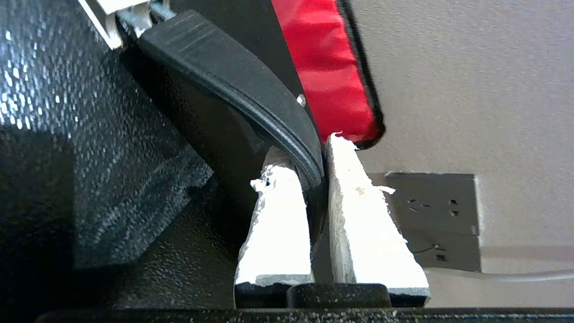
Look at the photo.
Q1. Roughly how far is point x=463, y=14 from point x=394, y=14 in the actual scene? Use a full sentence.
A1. From point x=463, y=14 to point x=394, y=14 it is 5.0 cm.

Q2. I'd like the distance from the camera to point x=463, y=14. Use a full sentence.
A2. The image puts point x=463, y=14 at a depth of 21.4 cm.

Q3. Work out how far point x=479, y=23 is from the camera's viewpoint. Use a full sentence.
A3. The range from the camera to point x=479, y=23 is 21.3 cm.

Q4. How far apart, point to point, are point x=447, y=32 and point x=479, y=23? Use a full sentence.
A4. The estimated distance from point x=479, y=23 to point x=447, y=32 is 2.1 cm.

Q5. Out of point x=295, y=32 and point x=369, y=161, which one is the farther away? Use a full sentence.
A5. Comparing how far point x=295, y=32 and point x=369, y=161 are from the camera, the farther is point x=369, y=161.

